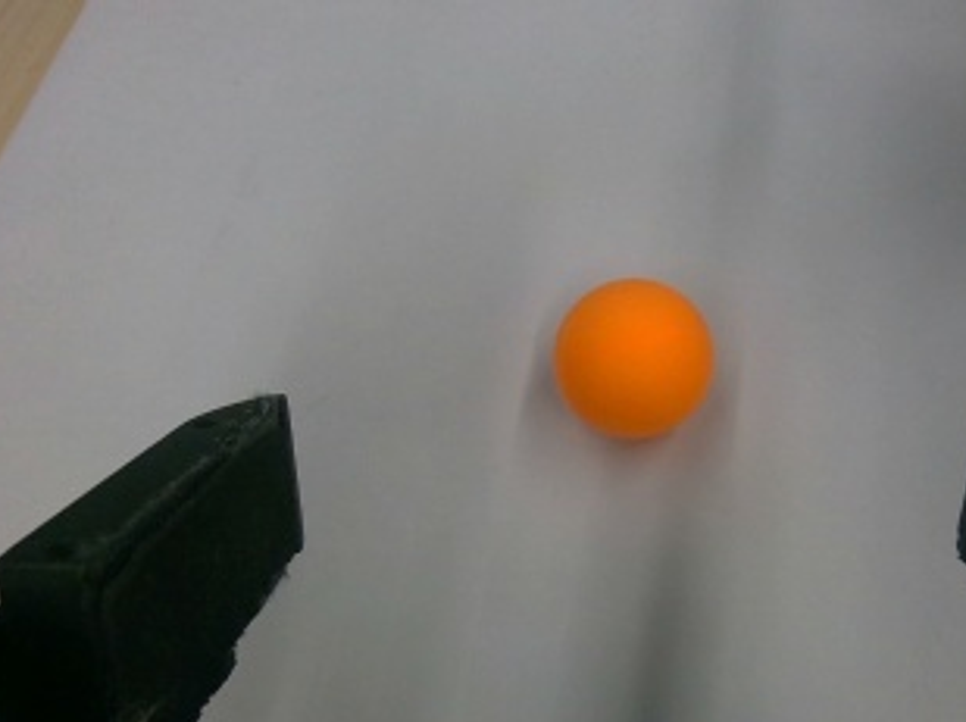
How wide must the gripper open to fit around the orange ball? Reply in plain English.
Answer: Edge to edge, the orange ball spans 38 millimeters.
